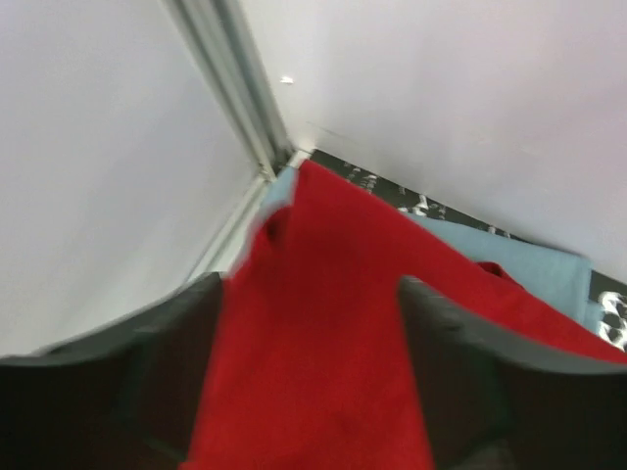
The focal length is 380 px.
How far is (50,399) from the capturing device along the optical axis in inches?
2.21

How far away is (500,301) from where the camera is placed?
254 mm

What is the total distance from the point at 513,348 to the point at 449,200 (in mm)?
244

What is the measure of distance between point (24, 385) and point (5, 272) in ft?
0.648

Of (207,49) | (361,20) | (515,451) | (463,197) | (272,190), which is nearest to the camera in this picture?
(515,451)

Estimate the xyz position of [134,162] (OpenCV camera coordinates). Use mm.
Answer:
(-117, -50, 246)

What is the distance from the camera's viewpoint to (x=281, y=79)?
0.282 m

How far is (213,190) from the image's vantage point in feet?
1.106

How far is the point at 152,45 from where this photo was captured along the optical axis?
0.218 meters

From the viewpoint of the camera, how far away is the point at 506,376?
0.069m

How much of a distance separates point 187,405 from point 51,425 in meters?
0.060

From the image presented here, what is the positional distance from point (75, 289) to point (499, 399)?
263 mm

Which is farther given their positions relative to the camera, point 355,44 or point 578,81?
point 355,44

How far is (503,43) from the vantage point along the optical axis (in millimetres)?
168

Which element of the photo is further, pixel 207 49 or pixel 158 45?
pixel 207 49

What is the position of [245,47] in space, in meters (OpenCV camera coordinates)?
(-0.047, -0.129, 0.255)

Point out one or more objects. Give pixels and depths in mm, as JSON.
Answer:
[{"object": "folded grey-blue t-shirt", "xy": [534, 269], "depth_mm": 274}, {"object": "corner post", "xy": [235, 87], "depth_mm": 278}]

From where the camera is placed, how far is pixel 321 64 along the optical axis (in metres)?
0.244
